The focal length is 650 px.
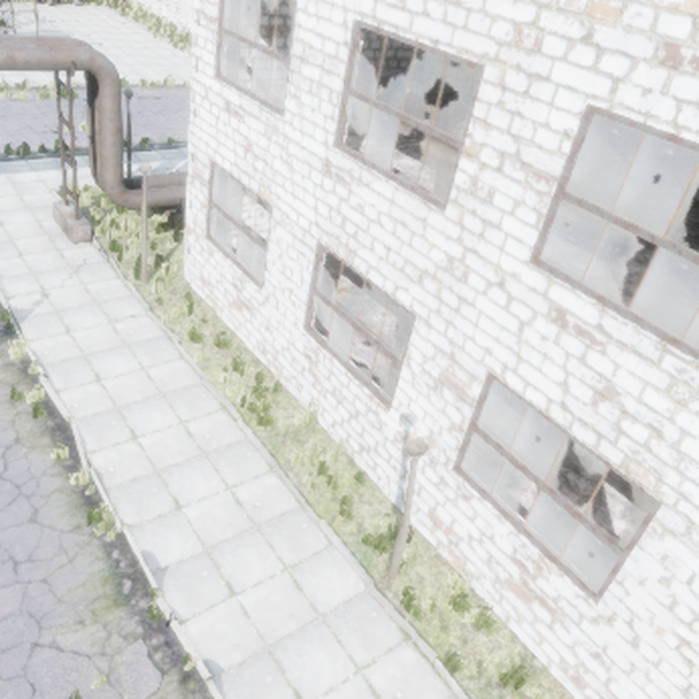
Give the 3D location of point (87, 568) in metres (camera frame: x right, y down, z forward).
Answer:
(-4.22, 3.50, 10.31)

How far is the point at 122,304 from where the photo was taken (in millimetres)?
16350

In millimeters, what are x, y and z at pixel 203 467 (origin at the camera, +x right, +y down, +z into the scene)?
(-2865, 2262, 12474)

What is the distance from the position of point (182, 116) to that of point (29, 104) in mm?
6672

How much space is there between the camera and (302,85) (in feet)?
38.4

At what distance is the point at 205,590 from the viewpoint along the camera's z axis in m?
10.4

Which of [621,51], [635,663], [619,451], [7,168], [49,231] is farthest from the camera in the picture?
[7,168]

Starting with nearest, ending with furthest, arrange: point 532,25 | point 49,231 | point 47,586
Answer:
1. point 532,25
2. point 47,586
3. point 49,231

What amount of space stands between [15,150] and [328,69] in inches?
682

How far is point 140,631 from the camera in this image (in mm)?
9669

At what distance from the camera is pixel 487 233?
9236mm

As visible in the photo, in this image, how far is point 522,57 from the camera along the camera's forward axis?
8.12 metres

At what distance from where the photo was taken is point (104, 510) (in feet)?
36.6

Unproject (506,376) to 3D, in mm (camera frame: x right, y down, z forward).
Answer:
(2270, 378, 9647)

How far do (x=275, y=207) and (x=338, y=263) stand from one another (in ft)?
20.3

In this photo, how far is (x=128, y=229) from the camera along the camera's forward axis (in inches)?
770

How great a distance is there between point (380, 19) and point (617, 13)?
3899 millimetres

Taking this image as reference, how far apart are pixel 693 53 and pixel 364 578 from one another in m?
8.77

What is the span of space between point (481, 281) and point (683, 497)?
3769mm

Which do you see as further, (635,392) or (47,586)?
(47,586)

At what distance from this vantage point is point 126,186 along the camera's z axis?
19.6 m

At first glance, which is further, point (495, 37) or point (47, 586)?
point (47, 586)

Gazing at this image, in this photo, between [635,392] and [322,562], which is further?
[322,562]
